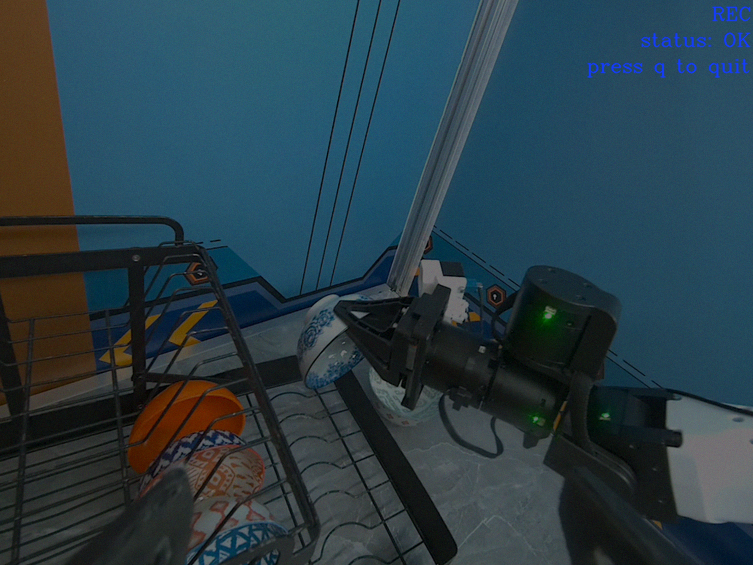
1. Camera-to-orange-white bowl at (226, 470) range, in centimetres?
About 34.6 centimetres
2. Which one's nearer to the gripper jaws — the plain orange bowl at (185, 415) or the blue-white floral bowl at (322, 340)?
The blue-white floral bowl
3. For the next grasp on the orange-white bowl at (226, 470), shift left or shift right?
Left
